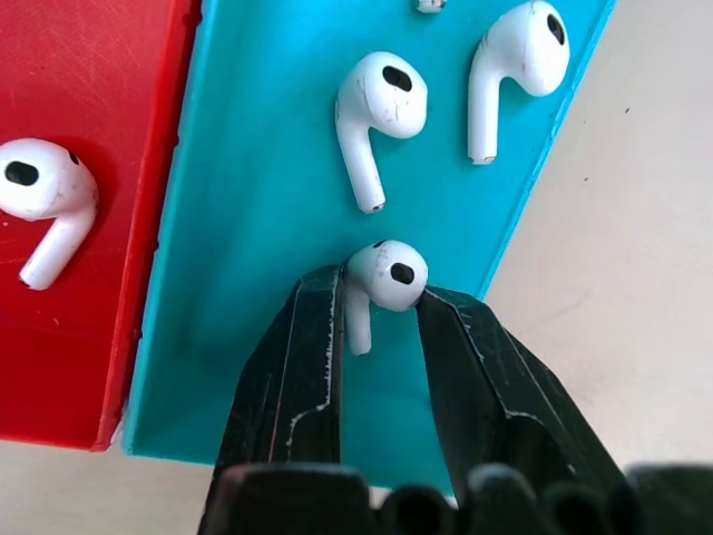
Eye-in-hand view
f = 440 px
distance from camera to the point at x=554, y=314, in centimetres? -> 11.2 cm
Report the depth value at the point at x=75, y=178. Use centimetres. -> 8.1 cm
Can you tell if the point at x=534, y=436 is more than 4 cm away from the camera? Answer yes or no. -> yes
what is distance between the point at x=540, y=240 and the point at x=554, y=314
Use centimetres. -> 2.1 cm
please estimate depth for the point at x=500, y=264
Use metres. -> 0.106 m
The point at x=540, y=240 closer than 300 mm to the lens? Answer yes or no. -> yes
